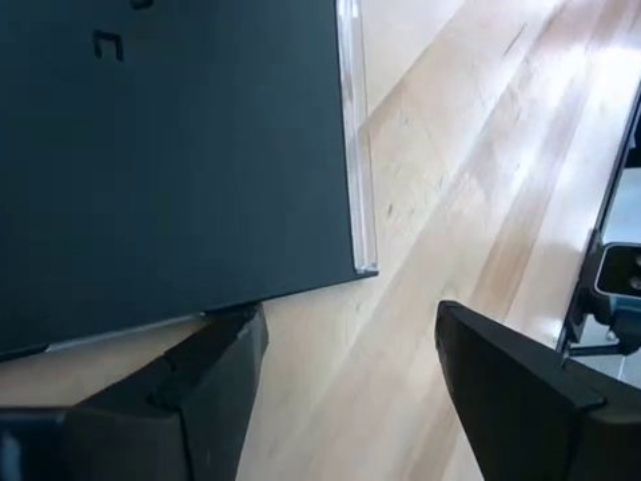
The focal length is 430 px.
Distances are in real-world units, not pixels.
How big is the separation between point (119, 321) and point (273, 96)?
0.056 meters

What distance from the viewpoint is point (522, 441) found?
71mm

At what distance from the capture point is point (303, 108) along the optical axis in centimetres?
10.1

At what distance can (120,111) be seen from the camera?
0.241 ft

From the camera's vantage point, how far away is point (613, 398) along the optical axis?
6.1cm

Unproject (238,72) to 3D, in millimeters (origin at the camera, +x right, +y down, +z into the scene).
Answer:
(-17, -35, 89)

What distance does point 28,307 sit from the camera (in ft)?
0.216

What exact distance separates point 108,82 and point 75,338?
0.043m

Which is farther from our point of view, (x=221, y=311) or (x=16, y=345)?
(x=221, y=311)

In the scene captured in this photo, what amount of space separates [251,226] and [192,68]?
0.033 m

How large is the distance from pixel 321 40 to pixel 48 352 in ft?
0.286

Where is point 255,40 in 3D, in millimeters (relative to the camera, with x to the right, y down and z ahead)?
(-14, -42, 91)

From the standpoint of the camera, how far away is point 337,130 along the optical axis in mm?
108

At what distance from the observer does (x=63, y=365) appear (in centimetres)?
7.4

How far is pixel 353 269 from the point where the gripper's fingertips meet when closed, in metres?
0.013

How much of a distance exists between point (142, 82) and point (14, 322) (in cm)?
4.5

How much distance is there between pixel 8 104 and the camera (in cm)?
6.3

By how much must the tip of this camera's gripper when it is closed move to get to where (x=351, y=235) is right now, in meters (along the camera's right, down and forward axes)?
(0.000, -0.021, 0.003)

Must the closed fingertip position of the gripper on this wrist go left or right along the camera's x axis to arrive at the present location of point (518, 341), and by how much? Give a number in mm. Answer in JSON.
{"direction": "right", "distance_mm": 30}

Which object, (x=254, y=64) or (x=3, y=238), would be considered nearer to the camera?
(x=3, y=238)

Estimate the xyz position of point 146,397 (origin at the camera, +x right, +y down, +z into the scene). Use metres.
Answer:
(-0.024, 0.022, 0.060)

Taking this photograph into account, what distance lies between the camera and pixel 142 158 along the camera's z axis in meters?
0.076

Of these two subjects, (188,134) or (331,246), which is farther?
(331,246)
